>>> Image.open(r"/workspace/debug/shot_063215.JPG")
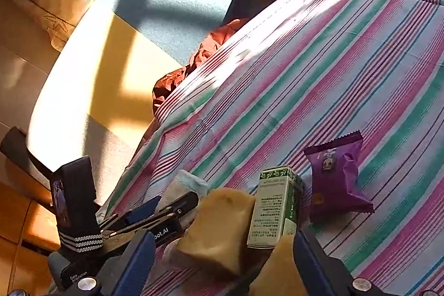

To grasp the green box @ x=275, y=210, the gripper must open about 4 cm.
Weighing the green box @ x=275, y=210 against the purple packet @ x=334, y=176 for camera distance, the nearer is the purple packet.
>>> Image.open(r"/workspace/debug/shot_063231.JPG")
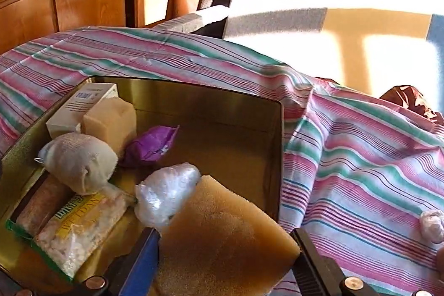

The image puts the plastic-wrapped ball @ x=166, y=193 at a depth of 22 cm.
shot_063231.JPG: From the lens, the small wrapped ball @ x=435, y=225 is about 22 cm away.
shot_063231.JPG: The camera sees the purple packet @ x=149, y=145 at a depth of 25 cm.
